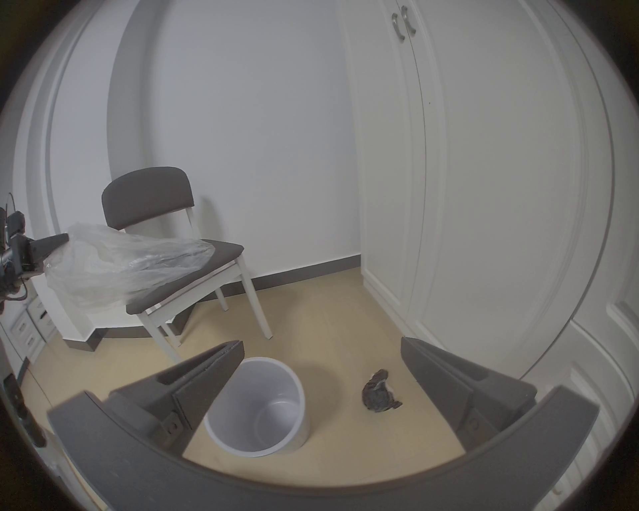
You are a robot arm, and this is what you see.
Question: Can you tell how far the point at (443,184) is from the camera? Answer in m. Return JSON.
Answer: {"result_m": 0.33}

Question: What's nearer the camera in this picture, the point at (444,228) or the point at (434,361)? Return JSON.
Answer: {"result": "point at (434,361)"}

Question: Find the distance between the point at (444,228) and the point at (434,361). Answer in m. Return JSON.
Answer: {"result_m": 0.41}

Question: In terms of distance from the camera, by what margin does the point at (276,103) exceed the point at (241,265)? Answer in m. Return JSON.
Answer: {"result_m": 0.12}

